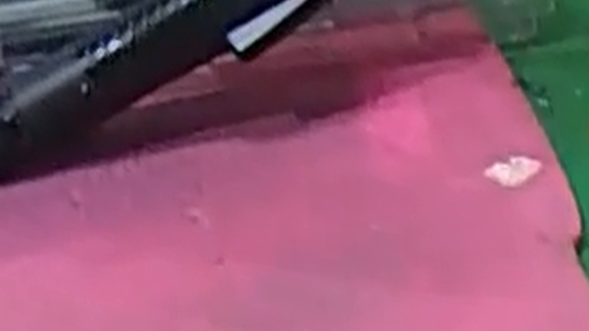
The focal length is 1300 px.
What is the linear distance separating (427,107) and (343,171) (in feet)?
0.176

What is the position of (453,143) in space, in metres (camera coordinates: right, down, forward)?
(0.069, -0.010, 0.566)

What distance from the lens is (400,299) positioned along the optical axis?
0.501m

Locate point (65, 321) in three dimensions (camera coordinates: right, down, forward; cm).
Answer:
(-8.5, 5.8, 49.8)

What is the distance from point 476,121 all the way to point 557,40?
0.082 metres

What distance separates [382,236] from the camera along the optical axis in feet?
1.731

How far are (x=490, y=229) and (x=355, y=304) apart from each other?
6.7cm

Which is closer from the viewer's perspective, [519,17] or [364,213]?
[364,213]

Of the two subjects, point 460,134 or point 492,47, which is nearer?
point 460,134

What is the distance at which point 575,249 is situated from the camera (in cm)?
51.7

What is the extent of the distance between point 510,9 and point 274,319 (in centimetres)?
22.8

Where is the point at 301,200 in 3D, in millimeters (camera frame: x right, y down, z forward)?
(3, 15, 551)

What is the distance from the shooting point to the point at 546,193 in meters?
0.540

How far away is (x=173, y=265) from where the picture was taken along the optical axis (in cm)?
51.8

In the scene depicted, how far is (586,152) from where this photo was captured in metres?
0.589

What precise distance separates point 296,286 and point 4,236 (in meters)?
0.124

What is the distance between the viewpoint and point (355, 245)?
1.723 ft

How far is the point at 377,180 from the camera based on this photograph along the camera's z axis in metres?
0.558

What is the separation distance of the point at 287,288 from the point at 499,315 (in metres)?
0.083

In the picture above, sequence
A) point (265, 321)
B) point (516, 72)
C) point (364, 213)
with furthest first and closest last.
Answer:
1. point (516, 72)
2. point (364, 213)
3. point (265, 321)

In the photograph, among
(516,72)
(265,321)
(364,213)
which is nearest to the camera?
(265,321)

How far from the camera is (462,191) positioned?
54.7cm
